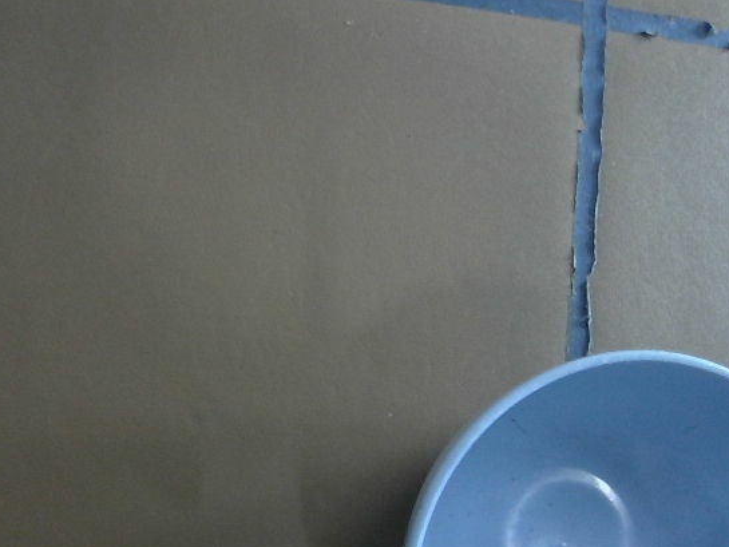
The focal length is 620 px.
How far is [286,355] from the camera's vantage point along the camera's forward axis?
0.698 ft

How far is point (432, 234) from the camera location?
226mm

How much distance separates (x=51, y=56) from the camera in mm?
216

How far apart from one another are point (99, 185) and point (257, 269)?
6.1 cm

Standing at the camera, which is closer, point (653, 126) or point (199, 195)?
point (199, 195)

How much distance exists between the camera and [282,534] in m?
0.204

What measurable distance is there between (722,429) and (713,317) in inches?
2.31

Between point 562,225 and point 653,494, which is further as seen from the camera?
point 562,225

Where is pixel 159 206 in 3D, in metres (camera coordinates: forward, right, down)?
(0.214, -0.070, -0.023)

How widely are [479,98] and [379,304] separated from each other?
87 mm

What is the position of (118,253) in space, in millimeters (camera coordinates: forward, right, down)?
(210, -83, -7)

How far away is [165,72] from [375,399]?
0.447 feet

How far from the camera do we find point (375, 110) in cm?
22.9

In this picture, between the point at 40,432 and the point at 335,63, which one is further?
the point at 335,63

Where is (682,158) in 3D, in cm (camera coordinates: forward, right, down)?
(24.3, 12.3, -4.4)

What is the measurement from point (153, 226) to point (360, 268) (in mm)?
73

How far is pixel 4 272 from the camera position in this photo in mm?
204

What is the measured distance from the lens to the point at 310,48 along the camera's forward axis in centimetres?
22.9

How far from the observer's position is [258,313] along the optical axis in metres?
0.213

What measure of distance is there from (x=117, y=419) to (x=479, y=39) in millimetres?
188

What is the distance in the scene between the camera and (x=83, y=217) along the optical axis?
0.688ft
